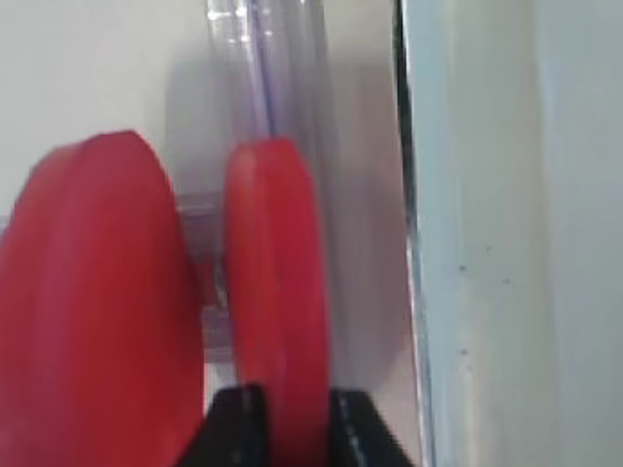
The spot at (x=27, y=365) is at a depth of 11 cm.
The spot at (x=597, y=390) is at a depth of 19 cm.
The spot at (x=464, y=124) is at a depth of 17 cm.
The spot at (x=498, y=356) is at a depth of 19 cm.
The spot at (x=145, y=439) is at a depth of 14 cm.
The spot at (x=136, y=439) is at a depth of 14 cm.
